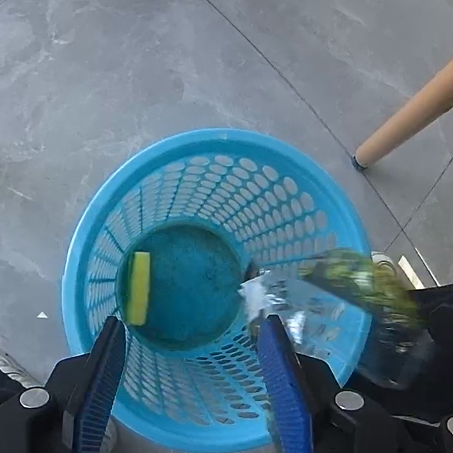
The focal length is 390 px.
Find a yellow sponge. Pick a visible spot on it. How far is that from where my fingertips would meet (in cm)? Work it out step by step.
Where the fingertips would meet: at (190, 335), depth ≈ 13.1 cm
Yellow sponge: at (137, 302), depth ≈ 50.6 cm
Forward = object depth − fingertip depth = 50.6 − 13.1 = 37.5 cm
Right of the fingertips ≈ -7.1 cm
Down from the fingertips ≈ 5.5 cm
Total distance = √(forward² + right² + down²) = √(37.5² + (-7.1)² + 5.5²) = 38.6 cm
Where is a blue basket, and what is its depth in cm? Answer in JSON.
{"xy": [252, 191], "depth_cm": 40.3}
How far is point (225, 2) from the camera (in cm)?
61.6
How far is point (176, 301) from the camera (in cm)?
53.8
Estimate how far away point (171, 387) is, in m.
0.381
